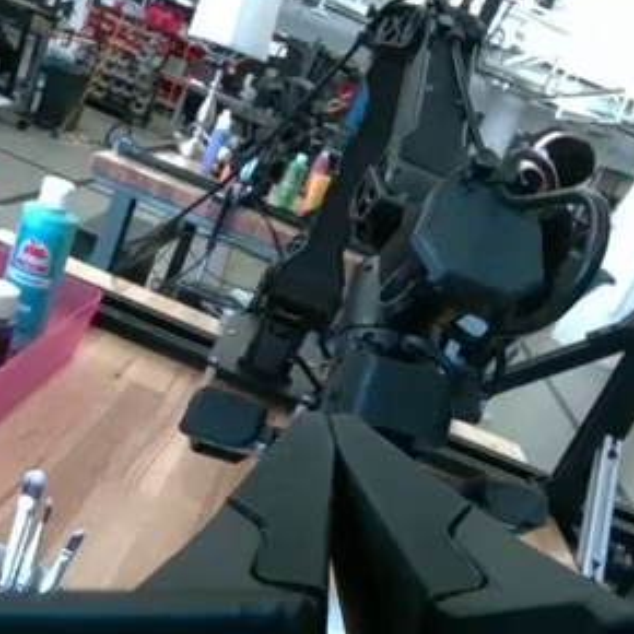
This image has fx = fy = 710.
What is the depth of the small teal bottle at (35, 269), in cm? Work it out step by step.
Actual span ≈ 15.5 cm
Opposite edges: (16, 344), (59, 179)
Span in the image = √((59 − 16)² + (344 − 179)²) = 171 px
Distance from the camera = focal length × actual span / span in the image = 710 × 15.5 / 171 = 64.4 cm
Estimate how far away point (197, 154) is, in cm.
217.4
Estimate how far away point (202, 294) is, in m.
2.832
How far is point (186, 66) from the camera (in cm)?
491.8
